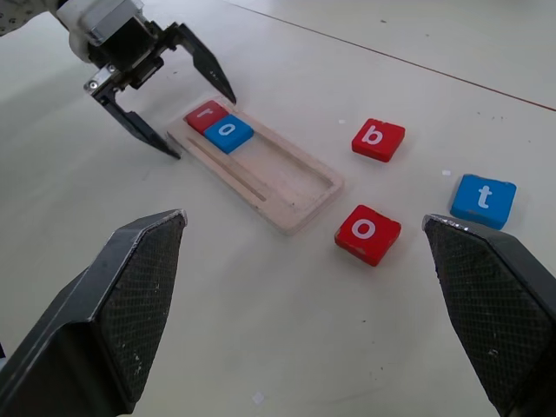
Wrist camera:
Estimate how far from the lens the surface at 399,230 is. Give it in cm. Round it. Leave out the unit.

20

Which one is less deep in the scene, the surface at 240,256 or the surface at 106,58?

surface at 240,256

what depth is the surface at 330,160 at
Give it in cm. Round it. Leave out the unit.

26

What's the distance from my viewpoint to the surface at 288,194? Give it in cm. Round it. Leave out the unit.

25

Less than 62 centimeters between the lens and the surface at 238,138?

yes

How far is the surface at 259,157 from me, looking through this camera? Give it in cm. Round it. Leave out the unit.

28

